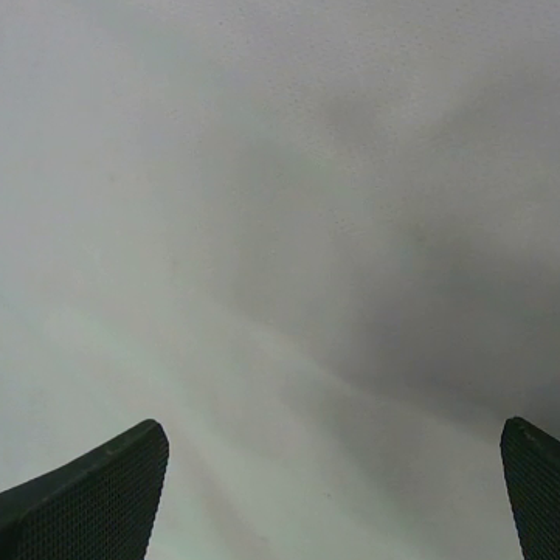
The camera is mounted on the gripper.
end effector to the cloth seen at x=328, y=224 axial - 4.6 cm
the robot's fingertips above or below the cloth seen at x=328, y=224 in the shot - below
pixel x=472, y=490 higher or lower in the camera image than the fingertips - lower
